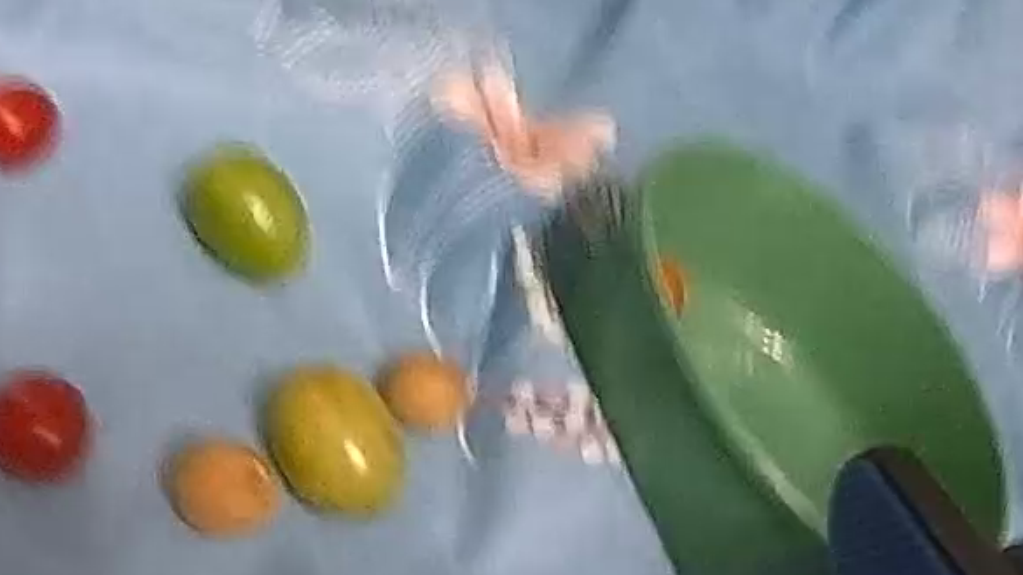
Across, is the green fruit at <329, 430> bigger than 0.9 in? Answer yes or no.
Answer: Yes
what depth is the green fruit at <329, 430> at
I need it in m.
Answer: 0.293 m
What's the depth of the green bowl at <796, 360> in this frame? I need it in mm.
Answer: 472 mm
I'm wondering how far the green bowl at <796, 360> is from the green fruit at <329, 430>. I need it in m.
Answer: 0.273 m
